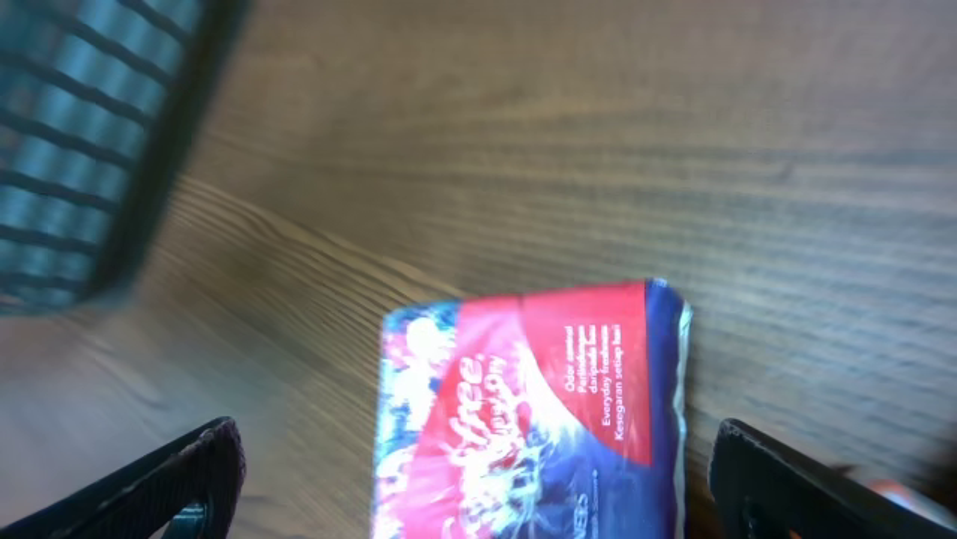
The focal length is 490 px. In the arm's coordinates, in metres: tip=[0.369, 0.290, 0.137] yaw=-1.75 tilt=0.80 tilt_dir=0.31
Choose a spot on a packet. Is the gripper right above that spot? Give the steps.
Packet: at (533, 404)
Where the gripper would land: (578, 423)
Gap right in the image ≈ -0.017 m
Gap up in the image ≈ 0.006 m
Image right, in the arm's axes = (cos(yaw), sin(yaw)) = (cos(-1.75), sin(-1.75)) = (-0.178, -0.984)
Image up, in the arm's axes = (-sin(yaw), cos(yaw)) = (0.984, -0.178)
Move = gap right × image right + gap up × image up = -0.017 × (-0.178, -0.984) + 0.006 × (0.984, -0.178) = (0.009, 0.016) m
New position = tip + move = (0.369, 0.290) + (0.009, 0.016) = (0.378, 0.306) m
Distance to move = √(0.009² + 0.016²) = 0.018 m
Lined up (within 0.02 m)? 0.018 < 0.02, so yes
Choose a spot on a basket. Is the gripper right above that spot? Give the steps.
Basket: at (90, 135)
Where the gripper would land: (578, 423)
Gap right in the image ≈ -0.341 m
Gap up in the image ≈ 0.186 m
Image right, in the arm's axes = (cos(yaw), sin(yaw)) = (cos(-1.75), sin(-1.75)) = (-0.178, -0.984)
Image up, in the arm's axes = (-sin(yaw), cos(yaw)) = (0.984, -0.178)
Move = gap right × image right + gap up × image up = -0.341 × (-0.178, -0.984) + 0.186 × (0.984, -0.178) = (0.244, 0.302) m
New position = tip + move = (0.369, 0.290) + (0.244, 0.302) = (0.613, 0.592) m
Distance to move = √(0.244² + 0.302²) = 0.388 m
Lined up (within 0.02 m)? 0.388 ≥ 0.02, so no
